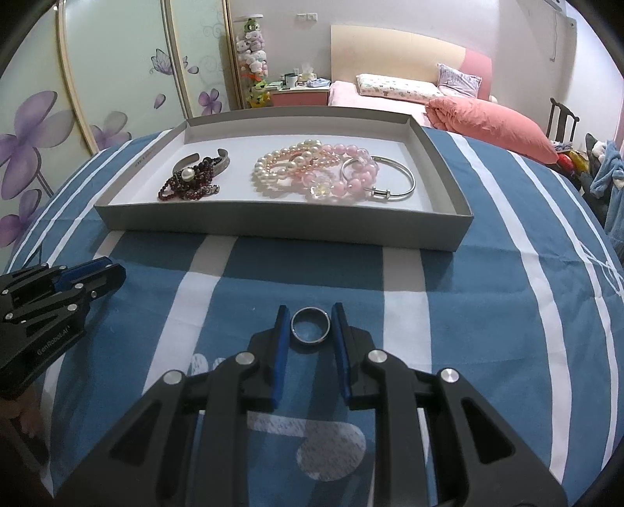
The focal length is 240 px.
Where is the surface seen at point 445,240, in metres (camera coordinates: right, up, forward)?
(0.092, 0.010, 0.145)

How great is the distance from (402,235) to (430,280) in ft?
0.115

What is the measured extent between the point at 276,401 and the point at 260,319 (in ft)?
0.226

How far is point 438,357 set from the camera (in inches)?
4.34

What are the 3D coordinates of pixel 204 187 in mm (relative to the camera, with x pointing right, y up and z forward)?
(-101, 64, 207)

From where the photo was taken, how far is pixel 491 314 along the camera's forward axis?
12.2 centimetres

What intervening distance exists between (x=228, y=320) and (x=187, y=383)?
68mm

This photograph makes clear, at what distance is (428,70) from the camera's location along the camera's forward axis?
4.651 ft

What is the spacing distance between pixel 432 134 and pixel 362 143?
0.441ft

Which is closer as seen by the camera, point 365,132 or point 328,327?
point 328,327

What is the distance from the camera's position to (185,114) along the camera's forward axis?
1.252 meters

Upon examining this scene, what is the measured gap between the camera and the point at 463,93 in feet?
4.523

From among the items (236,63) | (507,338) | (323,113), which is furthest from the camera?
(236,63)

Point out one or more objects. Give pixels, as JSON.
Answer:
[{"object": "ring", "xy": [311, 330]}]

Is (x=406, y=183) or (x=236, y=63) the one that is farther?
(x=236, y=63)

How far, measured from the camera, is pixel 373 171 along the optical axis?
7.68 inches

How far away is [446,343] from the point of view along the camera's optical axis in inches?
4.52

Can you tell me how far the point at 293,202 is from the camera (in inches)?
5.46
